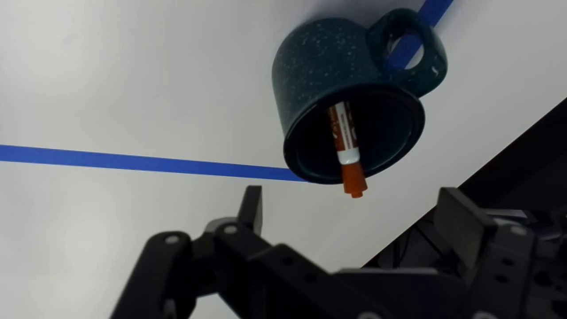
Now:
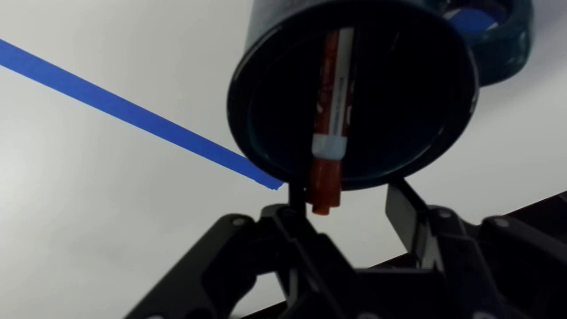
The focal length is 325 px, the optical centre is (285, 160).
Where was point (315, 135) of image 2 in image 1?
[338, 152]
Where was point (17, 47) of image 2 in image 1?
[128, 155]
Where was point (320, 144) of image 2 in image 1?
[342, 157]
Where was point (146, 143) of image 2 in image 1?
[220, 183]
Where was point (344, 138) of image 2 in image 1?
[356, 148]
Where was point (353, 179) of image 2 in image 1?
[370, 169]
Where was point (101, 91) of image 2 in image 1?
[183, 161]
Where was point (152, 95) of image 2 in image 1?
[216, 152]
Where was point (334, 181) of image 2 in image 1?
[358, 175]
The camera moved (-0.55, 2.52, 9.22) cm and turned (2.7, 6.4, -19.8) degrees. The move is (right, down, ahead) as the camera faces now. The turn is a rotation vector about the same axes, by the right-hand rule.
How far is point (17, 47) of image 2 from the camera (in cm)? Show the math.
In image 1: (128, 155)
Lens distortion: small
With the camera's turn undone = (128, 155) rotated by (-2.7, -6.4, 19.8) degrees = (91, 108)
Disparity in x = 91 − 17 = 74 px
Pixels from centre = 91 − 285 = -194 px
Depth = (focal length × move right − pixels from centre × move ahead) ÷ disparity = (325 × (-0.55) − (-194) × 9.22) ÷ 74 = (-178.75 − (-1788.68)) ÷ 74 = 1609.93 ÷ 74 = 21.8 cm
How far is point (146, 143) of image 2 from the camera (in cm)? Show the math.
In image 1: (220, 183)
Lens distortion: small
With the camera's turn undone = (220, 183) rotated by (-2.7, -6.4, 19.8) degrees = (175, 169)
Disparity in x = 175 − 146 = 29 px
Pixels from centre = 175 − 285 = -110 px
Depth = (focal length × move right − pixels from centre × move ahead) ÷ disparity = (325 × (-0.55) − (-110) × 9.22) ÷ 29 = (-178.75 − (-1014.2)) ÷ 29 = 835.45 ÷ 29 = 28.8 cm
